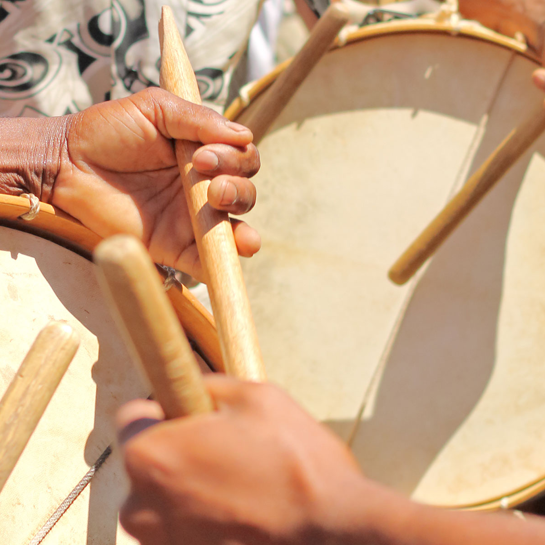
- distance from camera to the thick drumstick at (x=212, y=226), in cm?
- about 59.2 cm
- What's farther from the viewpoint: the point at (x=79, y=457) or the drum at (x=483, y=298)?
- the drum at (x=483, y=298)
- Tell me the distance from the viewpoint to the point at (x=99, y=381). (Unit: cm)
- about 59.4 cm
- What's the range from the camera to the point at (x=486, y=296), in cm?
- about 85.0 cm
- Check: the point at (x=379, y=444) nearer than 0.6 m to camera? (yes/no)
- no
